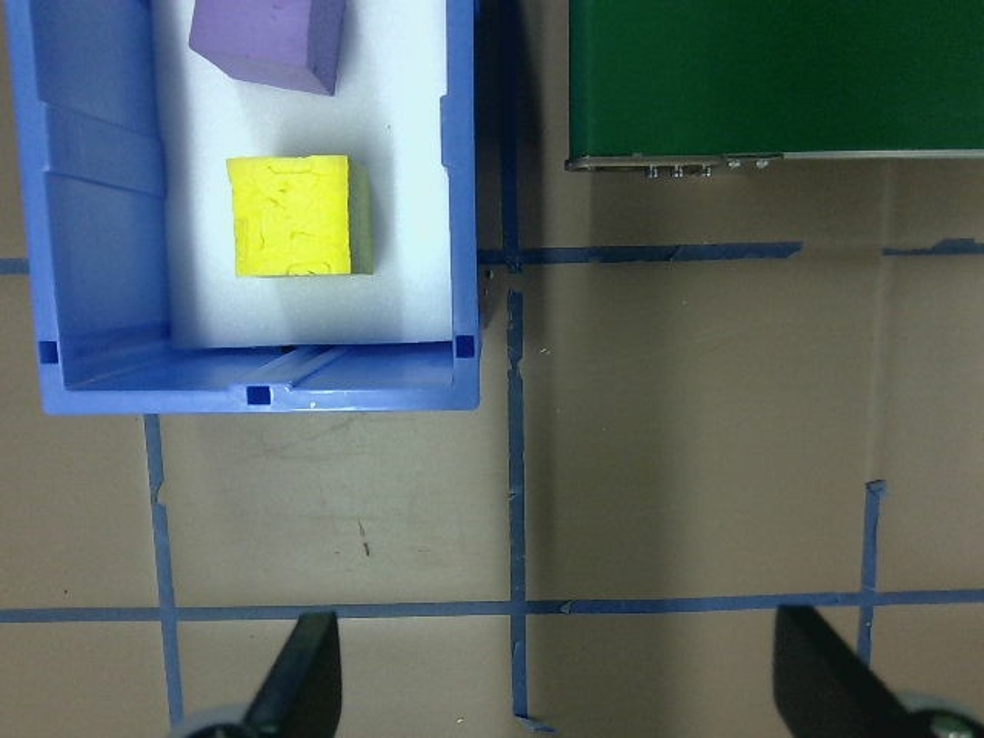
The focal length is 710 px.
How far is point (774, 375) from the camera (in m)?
0.463
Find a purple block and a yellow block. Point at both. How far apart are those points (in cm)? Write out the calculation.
Purple block: at (268, 42), depth ≈ 34.8 cm
Yellow block: at (288, 200), depth ≈ 36.0 cm
Difference across the image ≈ 7.5 cm
Depth difference = 36.0 − 34.8 = 1.2 cm
Distance = √(difference across the image² + depth difference²) = √(7.5² + 1.2²) = 7.6 cm
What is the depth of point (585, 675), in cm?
49.4
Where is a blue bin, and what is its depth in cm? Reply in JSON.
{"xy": [94, 176], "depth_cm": 34.8}
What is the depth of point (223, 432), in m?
0.471
